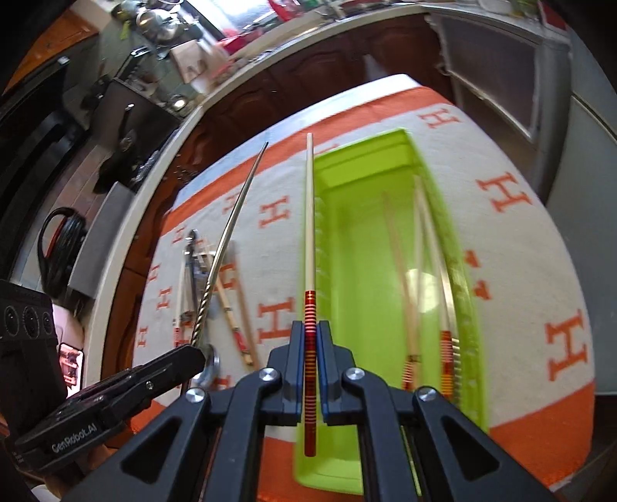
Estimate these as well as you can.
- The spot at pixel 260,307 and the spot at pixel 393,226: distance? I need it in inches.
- Around 6.3 in
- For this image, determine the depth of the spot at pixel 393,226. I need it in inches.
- Around 8.2 in
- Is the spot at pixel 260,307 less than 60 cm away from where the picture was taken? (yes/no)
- Yes
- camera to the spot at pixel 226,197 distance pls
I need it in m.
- Around 0.402 m
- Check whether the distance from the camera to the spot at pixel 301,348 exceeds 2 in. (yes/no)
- Yes
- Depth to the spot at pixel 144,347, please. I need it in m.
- Around 0.356 m
